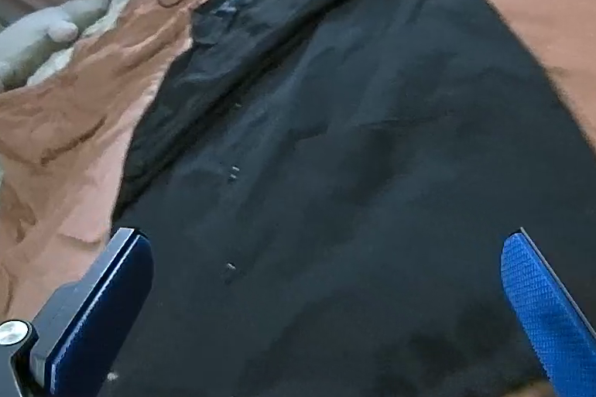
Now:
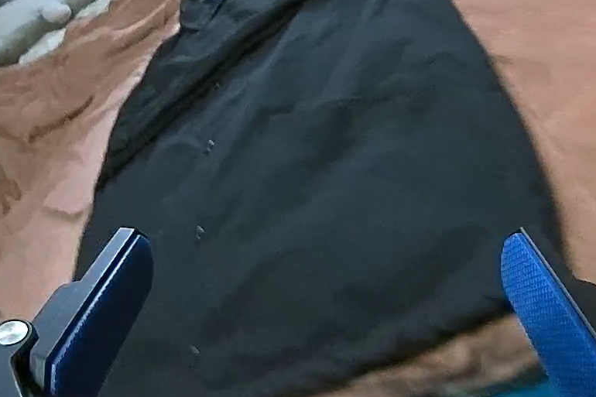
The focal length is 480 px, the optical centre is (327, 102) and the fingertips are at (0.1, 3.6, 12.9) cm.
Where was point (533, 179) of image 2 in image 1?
out of view
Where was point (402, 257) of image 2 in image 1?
[465, 300]
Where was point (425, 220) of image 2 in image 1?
[488, 258]
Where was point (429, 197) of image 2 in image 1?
[491, 231]
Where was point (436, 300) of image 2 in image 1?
[508, 352]
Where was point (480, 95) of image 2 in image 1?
[538, 113]
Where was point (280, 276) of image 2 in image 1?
[327, 324]
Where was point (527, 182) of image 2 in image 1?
out of view
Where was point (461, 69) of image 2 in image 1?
[513, 84]
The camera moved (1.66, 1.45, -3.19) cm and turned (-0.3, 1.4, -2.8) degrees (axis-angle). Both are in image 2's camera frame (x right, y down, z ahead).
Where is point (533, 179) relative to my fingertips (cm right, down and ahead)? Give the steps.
In image 1: out of view, so can't triangulate
Estimated depth ≈ 22.3 cm
Right of the camera ≈ 10.4 cm
Down from the camera ≈ 3.9 cm
From the fingertips = (right, down, depth) − fingertips = (10.4, 3.9, 22.3) − (0.1, 3.6, 12.9) = (10.3, 0.3, 9.4) cm
Would the fingertips close on that exact spot? no
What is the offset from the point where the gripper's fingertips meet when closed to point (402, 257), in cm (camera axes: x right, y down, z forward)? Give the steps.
In image 1: (465, 300)
Lens distortion: too large to triangulate
Estimated depth ≈ 24.2 cm
Right of the camera ≈ 4.0 cm
Down from the camera ≈ 8.2 cm
From the fingertips = (right, down, depth) − fingertips = (4.0, 8.2, 24.2) − (0.1, 3.6, 12.9) = (3.9, 4.6, 11.3) cm
Would the fingertips close on that exact spot? no
